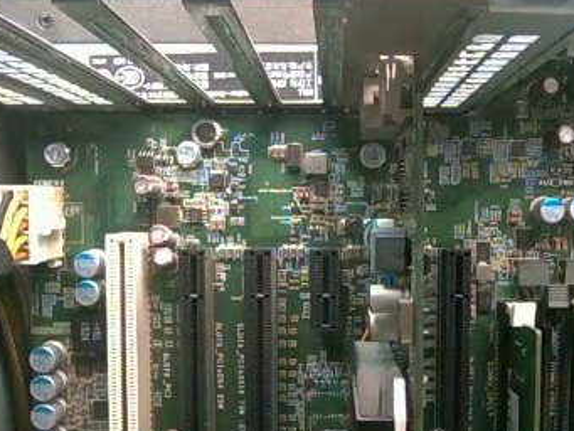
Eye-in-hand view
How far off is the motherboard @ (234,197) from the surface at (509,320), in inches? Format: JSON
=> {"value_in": 3.7}
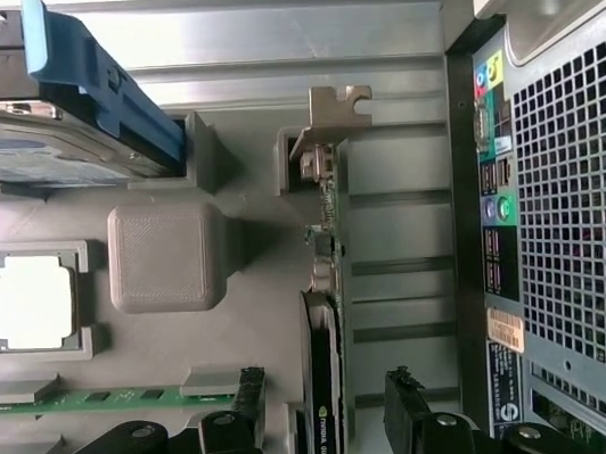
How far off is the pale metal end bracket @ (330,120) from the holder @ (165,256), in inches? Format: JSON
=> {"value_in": 2.5}
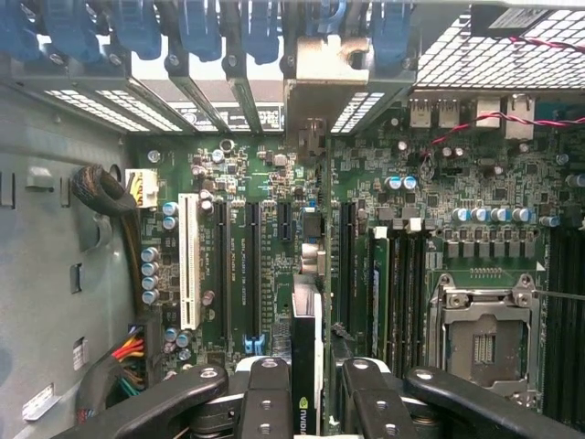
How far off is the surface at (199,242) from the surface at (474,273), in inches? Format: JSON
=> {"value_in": 7.3}
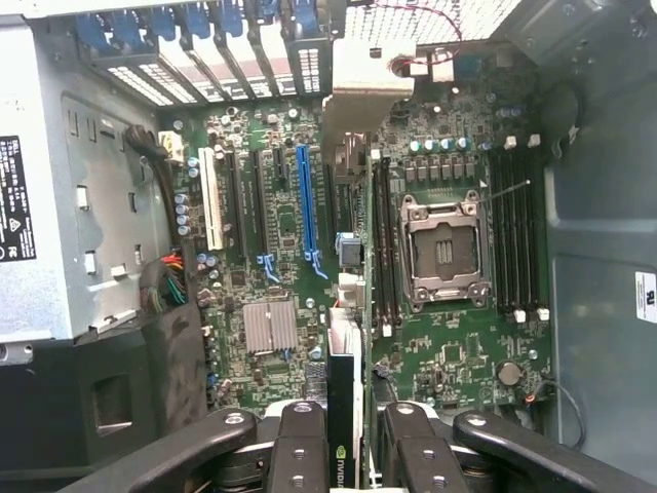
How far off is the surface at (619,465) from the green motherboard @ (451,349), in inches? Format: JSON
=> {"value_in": 5.5}
